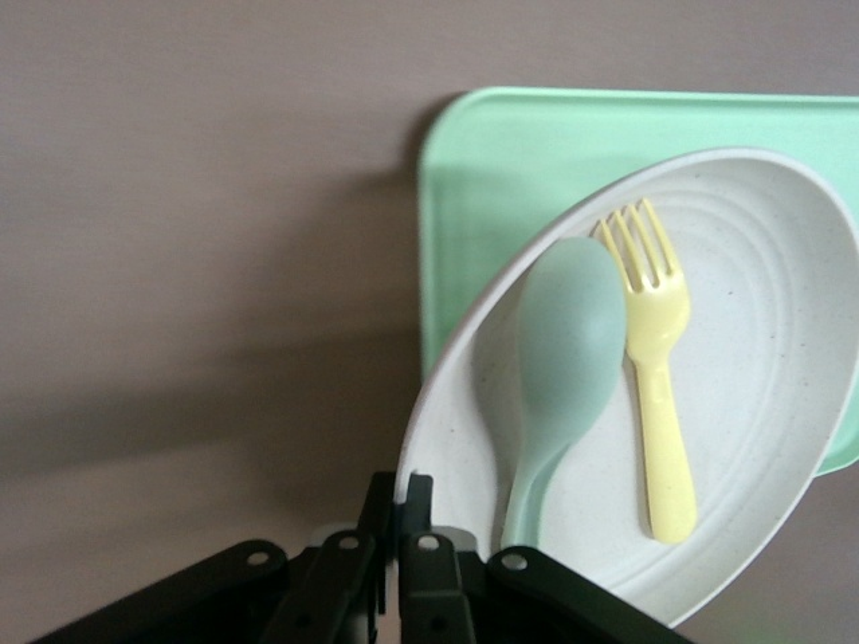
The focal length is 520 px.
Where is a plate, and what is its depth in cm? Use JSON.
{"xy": [761, 231], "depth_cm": 17.2}
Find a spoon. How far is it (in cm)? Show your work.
Location: (571, 332)
Edges: (522, 390), (609, 396)
Span in the image = √((609 - 522)² + (396 - 390)²) = 87 px
Physical span ≈ 2.5 cm
Depth = focal length × physical span / span in the image = 520 × 2.5 / 87 = 14.9 cm
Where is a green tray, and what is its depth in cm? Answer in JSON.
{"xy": [512, 154], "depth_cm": 23.1}
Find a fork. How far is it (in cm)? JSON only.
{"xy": [648, 264], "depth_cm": 15.9}
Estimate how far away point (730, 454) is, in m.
0.21
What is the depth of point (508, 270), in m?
0.13
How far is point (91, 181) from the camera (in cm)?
18.0
